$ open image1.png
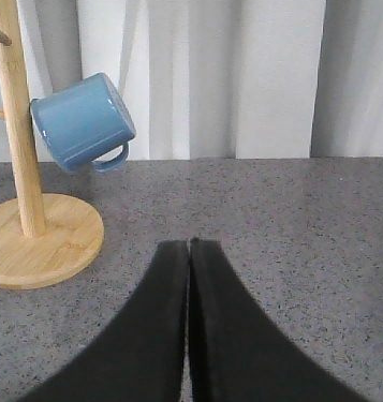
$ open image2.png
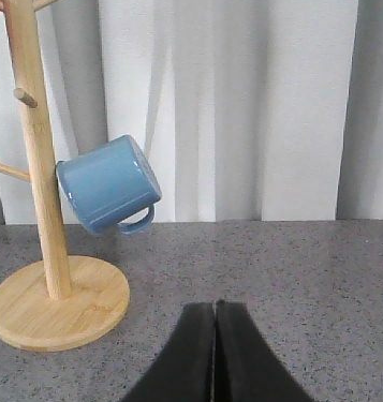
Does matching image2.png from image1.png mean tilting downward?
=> no
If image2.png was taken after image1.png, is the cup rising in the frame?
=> no
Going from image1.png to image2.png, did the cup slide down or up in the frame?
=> down
